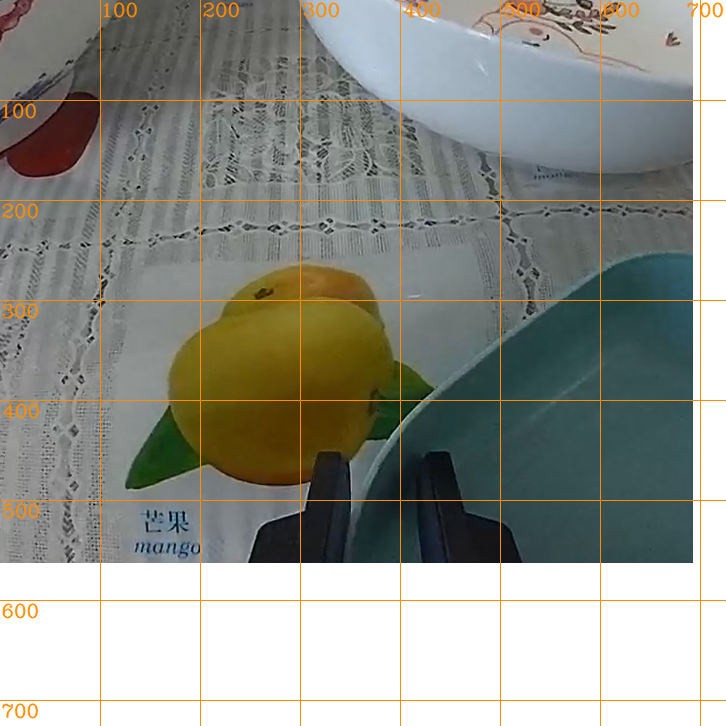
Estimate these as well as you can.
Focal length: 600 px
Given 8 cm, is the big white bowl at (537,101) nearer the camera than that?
nope
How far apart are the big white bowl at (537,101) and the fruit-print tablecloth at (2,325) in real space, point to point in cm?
around 16.7 cm
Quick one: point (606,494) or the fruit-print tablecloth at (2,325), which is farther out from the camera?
the fruit-print tablecloth at (2,325)
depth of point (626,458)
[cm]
around 13.4 cm
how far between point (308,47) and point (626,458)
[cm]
around 20.0 cm
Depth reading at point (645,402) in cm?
around 13.9 cm
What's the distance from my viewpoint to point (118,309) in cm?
around 16.5 cm
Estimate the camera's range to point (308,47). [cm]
around 24.2 cm
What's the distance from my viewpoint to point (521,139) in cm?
around 16.3 cm
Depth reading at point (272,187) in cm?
around 19.4 cm
